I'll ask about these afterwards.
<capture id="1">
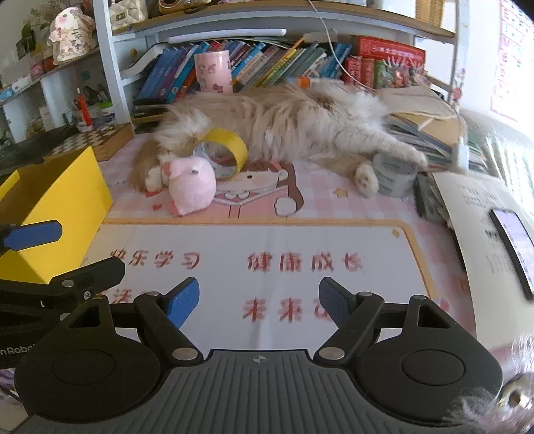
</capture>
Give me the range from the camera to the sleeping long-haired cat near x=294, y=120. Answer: 42.1 centimeters
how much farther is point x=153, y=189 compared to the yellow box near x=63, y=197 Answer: 14.6 centimeters
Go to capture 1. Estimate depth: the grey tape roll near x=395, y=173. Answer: 34.9 centimeters
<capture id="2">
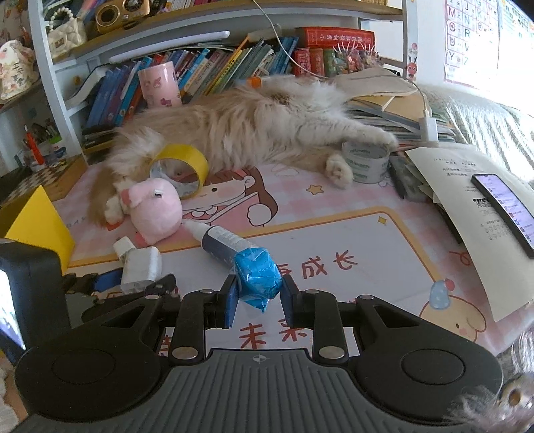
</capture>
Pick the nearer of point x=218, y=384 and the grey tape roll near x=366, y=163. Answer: point x=218, y=384
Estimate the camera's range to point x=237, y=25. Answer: 52.7 centimeters
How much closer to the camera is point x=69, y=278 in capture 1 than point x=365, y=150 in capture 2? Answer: 27.5 centimeters
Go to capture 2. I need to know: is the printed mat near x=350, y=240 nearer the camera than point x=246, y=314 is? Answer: no
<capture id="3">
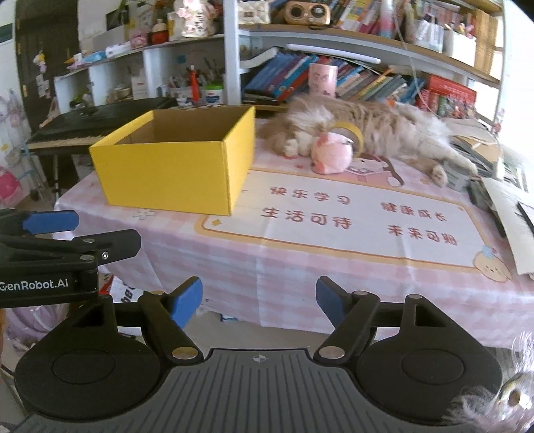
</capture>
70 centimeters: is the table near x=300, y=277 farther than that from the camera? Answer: no
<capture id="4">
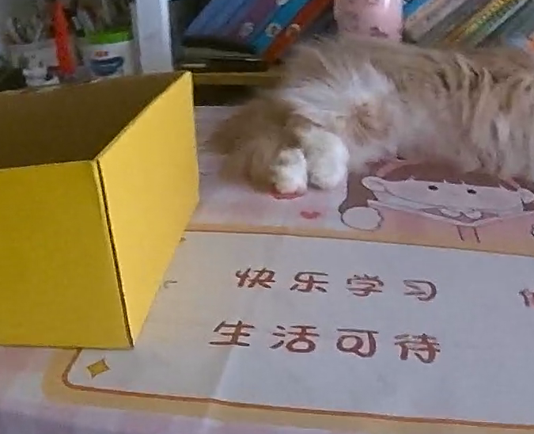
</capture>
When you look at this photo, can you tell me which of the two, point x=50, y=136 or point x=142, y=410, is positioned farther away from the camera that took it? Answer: point x=50, y=136
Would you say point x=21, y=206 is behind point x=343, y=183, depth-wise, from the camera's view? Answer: no
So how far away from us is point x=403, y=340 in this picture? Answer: 33.8 centimeters
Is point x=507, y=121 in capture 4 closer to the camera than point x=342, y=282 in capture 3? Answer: no
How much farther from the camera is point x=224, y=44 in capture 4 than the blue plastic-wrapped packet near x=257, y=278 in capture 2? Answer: 74.0 centimeters
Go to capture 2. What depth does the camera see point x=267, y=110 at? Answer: 39.8 centimeters
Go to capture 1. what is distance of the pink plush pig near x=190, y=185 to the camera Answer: 32.6 centimeters
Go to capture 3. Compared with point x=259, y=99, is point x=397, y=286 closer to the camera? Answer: yes
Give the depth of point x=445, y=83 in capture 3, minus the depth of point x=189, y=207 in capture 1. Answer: 24.5 centimeters
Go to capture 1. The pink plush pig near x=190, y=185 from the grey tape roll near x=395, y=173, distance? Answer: 31.2 centimeters
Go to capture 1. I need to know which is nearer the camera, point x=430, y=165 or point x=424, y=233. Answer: point x=424, y=233
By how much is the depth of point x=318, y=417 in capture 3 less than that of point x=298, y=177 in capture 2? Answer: 35.8 centimeters
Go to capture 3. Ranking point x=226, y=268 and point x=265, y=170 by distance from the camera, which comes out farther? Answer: point x=265, y=170
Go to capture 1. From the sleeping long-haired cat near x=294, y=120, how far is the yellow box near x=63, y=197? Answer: 39.5 centimeters
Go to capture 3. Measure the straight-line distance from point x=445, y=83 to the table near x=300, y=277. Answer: 86.9 centimeters
